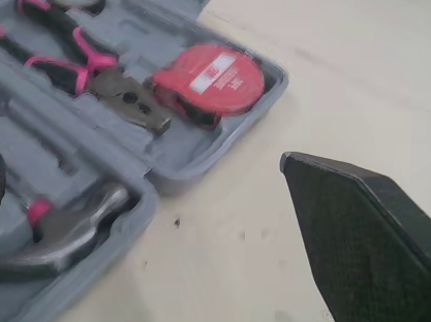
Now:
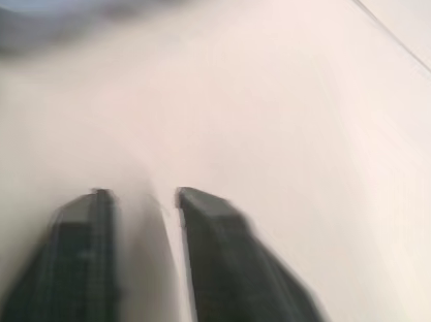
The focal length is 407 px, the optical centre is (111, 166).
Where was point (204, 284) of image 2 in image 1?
on the gripper
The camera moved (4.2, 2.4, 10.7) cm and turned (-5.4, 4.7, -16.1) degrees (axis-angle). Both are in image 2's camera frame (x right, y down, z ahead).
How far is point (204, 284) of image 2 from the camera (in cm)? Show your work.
Same point in image 1: it moves with the camera, so can't triangulate
Depth by eye ≈ 7.7 cm
